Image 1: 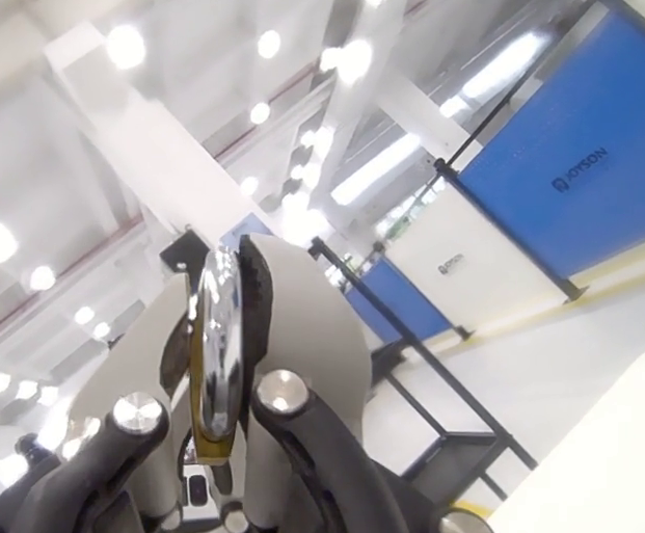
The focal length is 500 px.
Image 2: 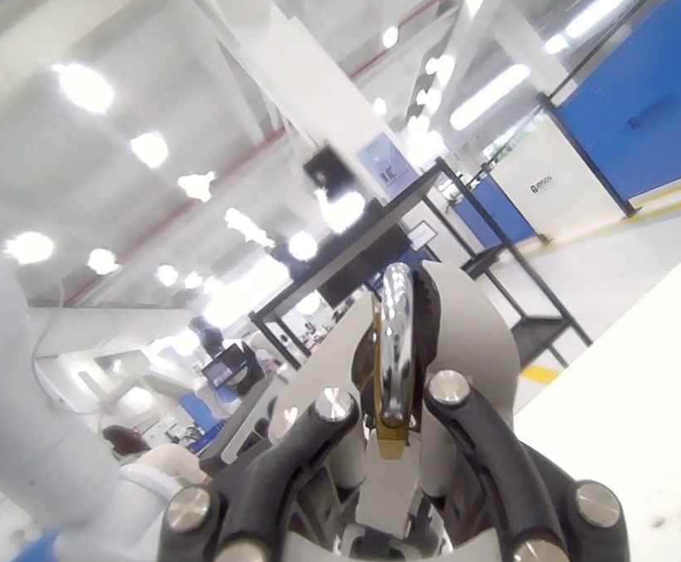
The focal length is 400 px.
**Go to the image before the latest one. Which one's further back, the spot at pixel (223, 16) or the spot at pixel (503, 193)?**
the spot at pixel (223, 16)

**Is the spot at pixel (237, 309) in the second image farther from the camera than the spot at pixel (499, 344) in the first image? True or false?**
true

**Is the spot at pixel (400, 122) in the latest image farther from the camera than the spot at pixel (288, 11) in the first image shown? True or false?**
true

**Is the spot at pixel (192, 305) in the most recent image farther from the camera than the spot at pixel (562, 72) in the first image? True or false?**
true

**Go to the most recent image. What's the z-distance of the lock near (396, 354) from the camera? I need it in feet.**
0.3 feet

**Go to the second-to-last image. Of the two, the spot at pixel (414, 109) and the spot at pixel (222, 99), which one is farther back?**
the spot at pixel (414, 109)

